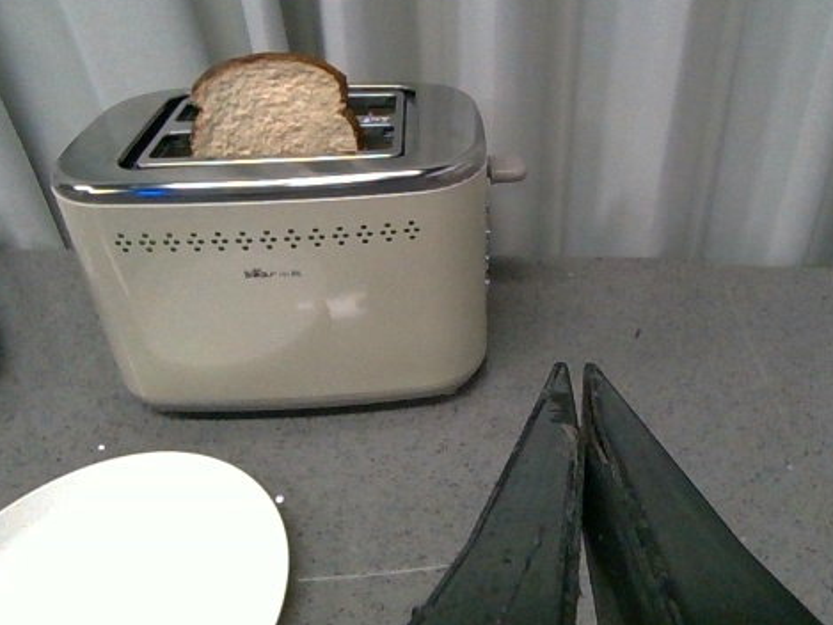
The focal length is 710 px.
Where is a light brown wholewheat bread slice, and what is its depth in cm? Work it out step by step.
Position in the image: (276, 109)
Endpoints: (194, 105), (349, 105)
Size in pixels = 349 - 194 = 155 px
Actual size ≈ 9.1 cm
Distance from the camera = focal length · actual size / size in pixels = 710 · 9.1 / 155 = 41.7 cm
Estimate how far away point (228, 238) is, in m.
0.40
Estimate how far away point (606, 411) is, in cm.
8.7
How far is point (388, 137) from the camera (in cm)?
43.3
